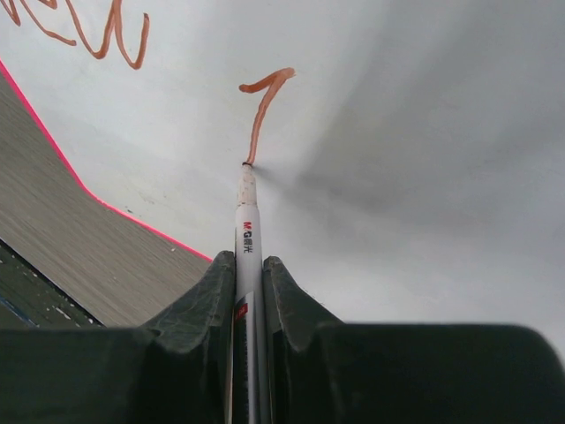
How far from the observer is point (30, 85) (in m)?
0.22

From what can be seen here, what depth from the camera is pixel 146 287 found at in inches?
15.07

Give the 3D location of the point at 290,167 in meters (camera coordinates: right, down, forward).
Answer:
(0.004, -0.020, 0.174)

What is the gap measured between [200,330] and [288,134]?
0.10 m

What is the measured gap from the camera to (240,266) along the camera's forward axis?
127 millimetres

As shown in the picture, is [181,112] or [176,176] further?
[176,176]

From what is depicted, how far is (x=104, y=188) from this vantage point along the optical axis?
0.32 m

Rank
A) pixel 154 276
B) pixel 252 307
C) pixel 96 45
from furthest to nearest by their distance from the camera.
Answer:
1. pixel 154 276
2. pixel 96 45
3. pixel 252 307

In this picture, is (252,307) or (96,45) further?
(96,45)

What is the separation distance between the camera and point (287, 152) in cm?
16.7

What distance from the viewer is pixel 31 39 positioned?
176 millimetres

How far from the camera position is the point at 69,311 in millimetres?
408

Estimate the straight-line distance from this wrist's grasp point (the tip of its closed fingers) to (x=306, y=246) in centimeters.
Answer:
8.3

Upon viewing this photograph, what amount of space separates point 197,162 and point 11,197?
0.30 meters

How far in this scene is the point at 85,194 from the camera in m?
0.37

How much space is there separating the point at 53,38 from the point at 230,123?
92 mm

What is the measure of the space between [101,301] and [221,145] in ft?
0.98

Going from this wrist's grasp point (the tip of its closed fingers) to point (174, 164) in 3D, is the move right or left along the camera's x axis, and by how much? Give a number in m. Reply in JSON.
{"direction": "left", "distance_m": 0.051}

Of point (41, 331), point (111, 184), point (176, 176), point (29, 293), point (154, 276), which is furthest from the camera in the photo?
point (29, 293)

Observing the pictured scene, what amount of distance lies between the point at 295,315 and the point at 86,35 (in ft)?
0.49

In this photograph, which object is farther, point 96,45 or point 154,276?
point 154,276

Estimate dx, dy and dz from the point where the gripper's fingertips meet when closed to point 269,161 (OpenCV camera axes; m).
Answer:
(0.007, -0.043, 0.028)

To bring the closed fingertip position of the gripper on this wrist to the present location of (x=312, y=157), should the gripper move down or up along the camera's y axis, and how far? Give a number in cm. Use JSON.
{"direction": "up", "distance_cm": 4.3}

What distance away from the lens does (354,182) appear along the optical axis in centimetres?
16.7

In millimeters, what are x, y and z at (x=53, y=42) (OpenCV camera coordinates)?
(-107, -79, 172)

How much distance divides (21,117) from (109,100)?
0.807 ft

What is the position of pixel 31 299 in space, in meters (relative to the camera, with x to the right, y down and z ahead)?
(-0.287, 0.100, 0.414)
